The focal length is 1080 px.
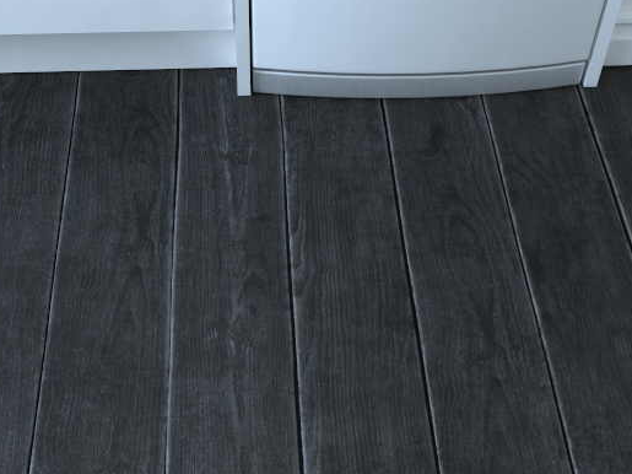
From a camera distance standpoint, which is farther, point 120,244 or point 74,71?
point 74,71

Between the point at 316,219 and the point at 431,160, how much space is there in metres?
0.23

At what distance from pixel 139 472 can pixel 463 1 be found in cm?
86

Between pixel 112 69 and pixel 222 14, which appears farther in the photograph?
pixel 112 69

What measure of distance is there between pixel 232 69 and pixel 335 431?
724 mm

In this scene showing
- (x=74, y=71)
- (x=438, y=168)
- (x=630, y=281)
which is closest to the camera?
(x=630, y=281)

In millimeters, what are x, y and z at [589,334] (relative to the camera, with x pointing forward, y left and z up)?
(1547, -388, -137)

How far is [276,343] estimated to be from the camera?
4.99 feet

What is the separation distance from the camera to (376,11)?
66.3 inches

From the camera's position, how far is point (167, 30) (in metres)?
1.72

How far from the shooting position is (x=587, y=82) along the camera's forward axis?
1867 mm

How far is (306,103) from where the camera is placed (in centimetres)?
183

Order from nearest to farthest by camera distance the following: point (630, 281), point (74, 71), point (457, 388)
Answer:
1. point (457, 388)
2. point (630, 281)
3. point (74, 71)

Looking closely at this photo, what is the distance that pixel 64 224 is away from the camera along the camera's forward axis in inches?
64.7

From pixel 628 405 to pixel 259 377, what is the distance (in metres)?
0.50

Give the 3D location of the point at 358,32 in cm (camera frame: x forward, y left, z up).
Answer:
(172, -7, 33)

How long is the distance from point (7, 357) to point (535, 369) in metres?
0.72

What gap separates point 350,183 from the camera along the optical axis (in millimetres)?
1715

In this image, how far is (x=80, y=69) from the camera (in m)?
1.86

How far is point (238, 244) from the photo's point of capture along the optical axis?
163cm

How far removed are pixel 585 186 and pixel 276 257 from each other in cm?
51

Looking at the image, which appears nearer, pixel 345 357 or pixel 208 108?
pixel 345 357

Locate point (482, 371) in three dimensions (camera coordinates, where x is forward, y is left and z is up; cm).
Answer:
(150, -23, -18)
